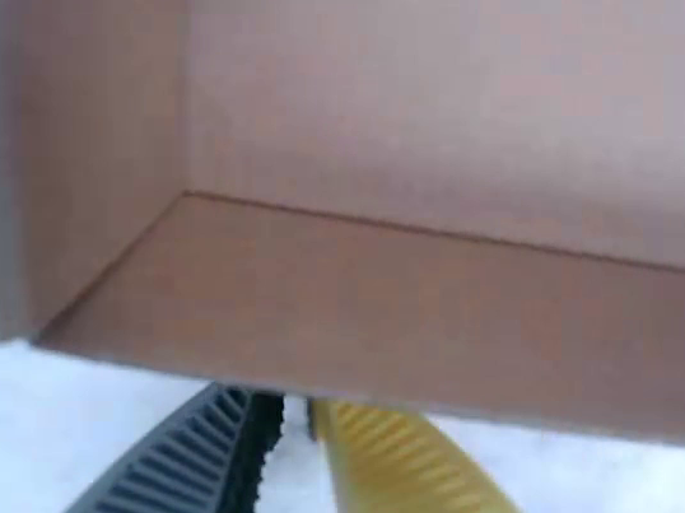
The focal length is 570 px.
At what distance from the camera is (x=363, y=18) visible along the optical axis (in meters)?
0.10

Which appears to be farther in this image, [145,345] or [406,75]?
[406,75]

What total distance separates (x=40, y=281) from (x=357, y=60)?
0.06 metres

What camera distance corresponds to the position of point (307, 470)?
0.462 feet

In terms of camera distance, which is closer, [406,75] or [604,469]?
[406,75]

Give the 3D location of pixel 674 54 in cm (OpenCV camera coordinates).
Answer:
(5.5, -3.4, 9.9)

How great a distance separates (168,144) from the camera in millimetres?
94

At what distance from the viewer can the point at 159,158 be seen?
0.298 feet

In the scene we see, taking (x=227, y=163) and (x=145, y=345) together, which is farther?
(x=227, y=163)

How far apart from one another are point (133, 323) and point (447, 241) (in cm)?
6.1

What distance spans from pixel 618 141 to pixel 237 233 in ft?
0.23

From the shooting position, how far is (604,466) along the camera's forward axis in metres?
0.14

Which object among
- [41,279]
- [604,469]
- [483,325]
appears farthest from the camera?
[604,469]

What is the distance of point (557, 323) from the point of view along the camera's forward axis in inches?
3.44

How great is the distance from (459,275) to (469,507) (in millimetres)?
35

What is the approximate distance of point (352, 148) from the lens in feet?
0.34

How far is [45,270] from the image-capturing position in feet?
0.20

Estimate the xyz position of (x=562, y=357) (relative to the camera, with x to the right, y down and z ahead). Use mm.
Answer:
(30, 14, 80)

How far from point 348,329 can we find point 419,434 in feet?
0.11

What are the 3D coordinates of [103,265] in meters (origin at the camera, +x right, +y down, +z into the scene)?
(-0.032, 0.001, 0.075)

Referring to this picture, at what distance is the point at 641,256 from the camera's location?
0.12m

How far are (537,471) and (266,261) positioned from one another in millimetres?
96

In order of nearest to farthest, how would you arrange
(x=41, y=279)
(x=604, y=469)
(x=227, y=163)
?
(x=41, y=279), (x=227, y=163), (x=604, y=469)
